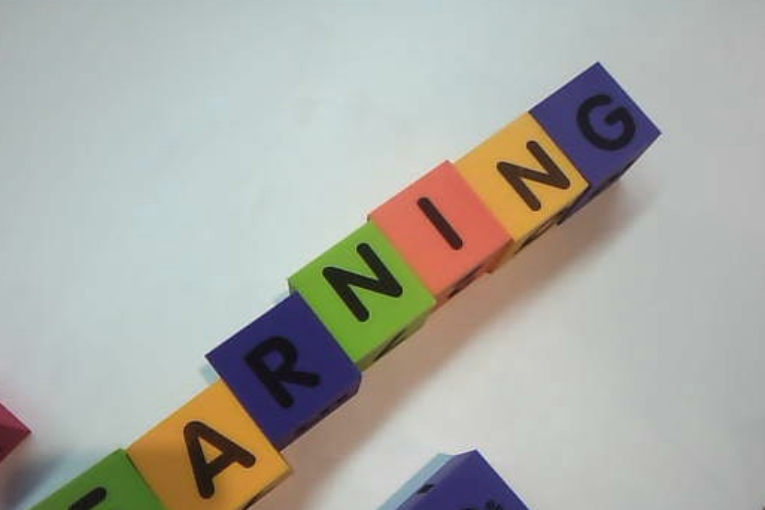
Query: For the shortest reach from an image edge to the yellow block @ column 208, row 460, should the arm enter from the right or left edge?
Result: Left.
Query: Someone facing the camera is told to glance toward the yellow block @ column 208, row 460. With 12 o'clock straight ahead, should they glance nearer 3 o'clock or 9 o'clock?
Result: 3 o'clock.
